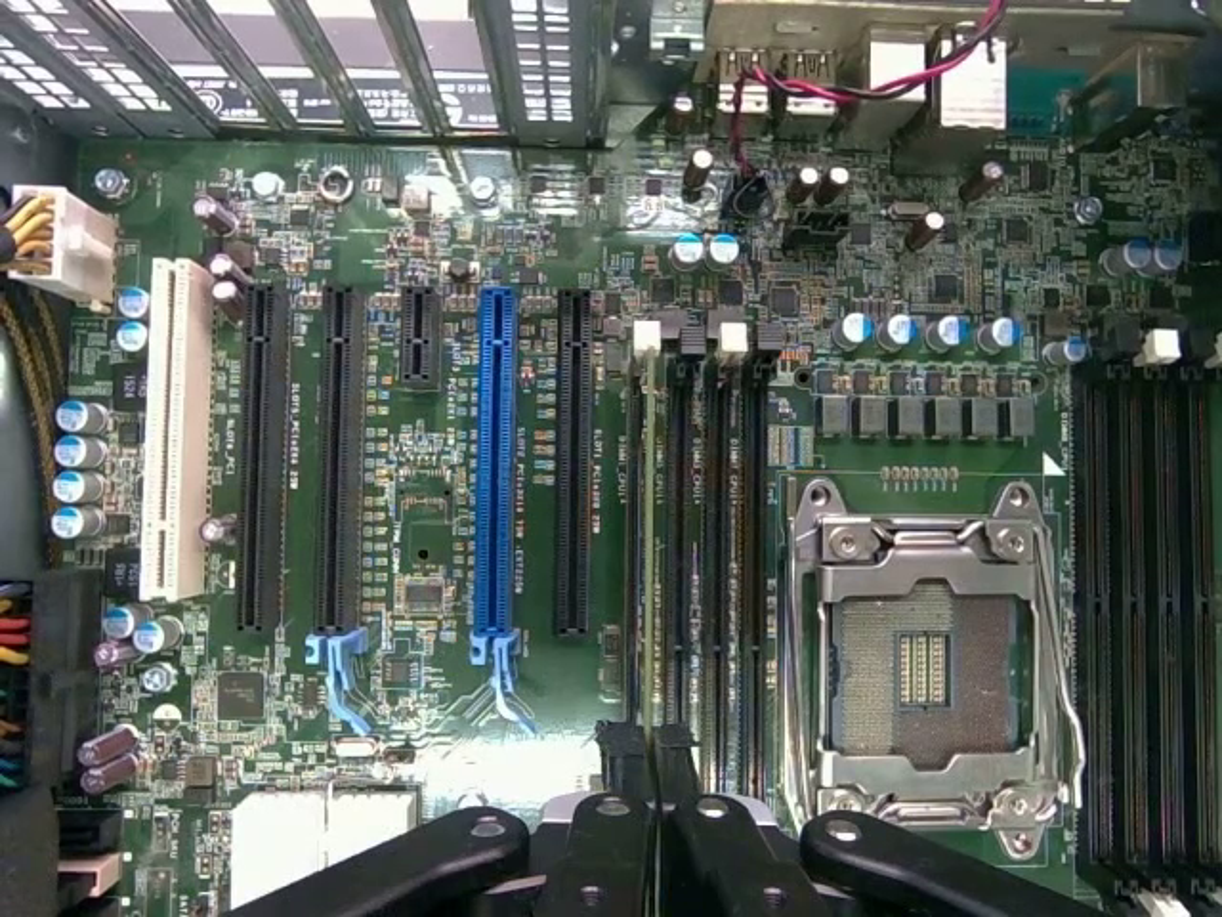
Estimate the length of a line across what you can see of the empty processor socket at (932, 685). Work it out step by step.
True size ≈ 8.3 cm
Edge pixels: (928, 825), (937, 514)
Size in pixels = √((937 - 928)² + (825 - 514)²) = 311 px
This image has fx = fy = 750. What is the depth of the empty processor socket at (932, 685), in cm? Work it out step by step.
Depth = focal length · true size / size in pixels = 750 · 8.3 / 311 = 20.0 cm
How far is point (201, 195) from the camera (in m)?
0.194
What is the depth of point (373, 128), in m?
0.200
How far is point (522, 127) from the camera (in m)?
0.198
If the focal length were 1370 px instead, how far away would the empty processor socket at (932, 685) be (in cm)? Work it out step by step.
Depth = focal length · true size / size in pixels = 1370 · 8.3 / 311 = 36.6 cm
